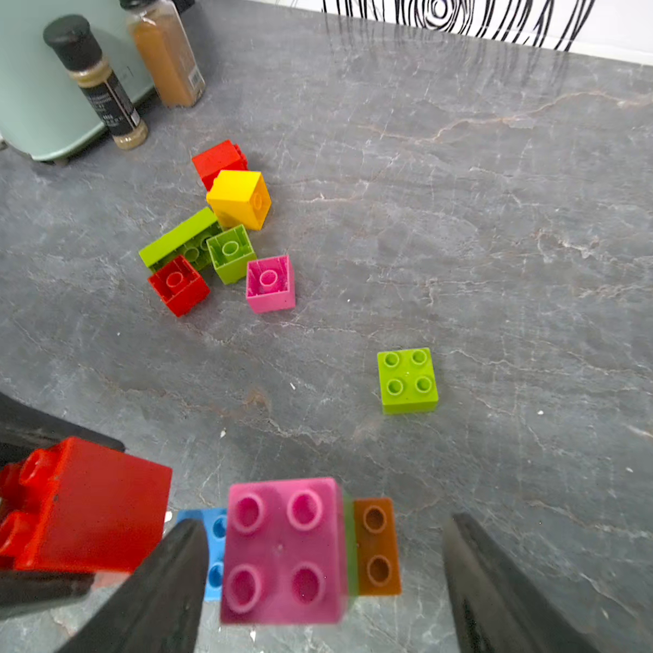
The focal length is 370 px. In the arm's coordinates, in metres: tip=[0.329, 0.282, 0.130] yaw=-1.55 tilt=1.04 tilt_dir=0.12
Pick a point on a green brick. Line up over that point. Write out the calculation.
Green brick: pixel (405, 368)
Where the gripper would land: (326, 533)
Error right in the picture ≈ 0.032 m
Error up in the picture ≈ 0.089 m
Picture right, in the arm's axes = (cos(yaw), sin(yaw)) = (cos(-1.55), sin(-1.55)) = (0.021, -1.000)
Picture up, in the arm's axes = (-sin(yaw), cos(yaw)) = (1.000, 0.021)
Move = error right · picture right + error up · picture up = 0.032 · (0.021, -1.000) + 0.089 · (1.000, 0.021) = (0.090, -0.030) m
Target = tip + move = (0.329, 0.282) + (0.090, -0.030) = (0.419, 0.252) m
Distance to move = √(0.090² + (-0.030)²) = 0.095 m
Lined up to begin with (within 0.02 m)? 0.095 ≥ 0.02, so no
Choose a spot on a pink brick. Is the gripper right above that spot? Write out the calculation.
Pink brick: pixel (285, 583)
Where the gripper would land: (326, 533)
Error right in the picture ≈ -0.010 m
Error up in the picture ≈ -0.010 m
Picture right, in the arm's axes = (cos(yaw), sin(yaw)) = (cos(-1.55), sin(-1.55)) = (0.021, -1.000)
Picture up, in the arm's axes = (-sin(yaw), cos(yaw)) = (1.000, 0.021)
Move = error right · picture right + error up · picture up = -0.010 · (0.021, -1.000) + (-0.010) · (1.000, 0.021) = (-0.010, 0.010) m
Target = tip + move = (0.329, 0.282) + (-0.010, 0.010) = (0.319, 0.292) m
Distance to move = √((-0.010)² + 0.010²) = 0.014 m
Lined up (within 0.02 m)? 0.014 < 0.02, so yes
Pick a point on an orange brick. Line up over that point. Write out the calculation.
Orange brick: pixel (373, 511)
Where the gripper would land: (326, 533)
Error right in the picture ≈ 0.011 m
Error up in the picture ≈ 0.009 m
Picture right, in the arm's axes = (cos(yaw), sin(yaw)) = (cos(-1.55), sin(-1.55)) = (0.021, -1.000)
Picture up, in the arm's axes = (-sin(yaw), cos(yaw)) = (1.000, 0.021)
Move = error right · picture right + error up · picture up = 0.011 · (0.021, -1.000) + 0.009 · (1.000, 0.021) = (0.009, -0.011) m
Target = tip + move = (0.329, 0.282) + (0.009, -0.011) = (0.338, 0.271) m
Distance to move = √(0.009² + (-0.011)²) = 0.014 m
Lined up to begin with (within 0.02 m)? 0.014 < 0.02, so yes
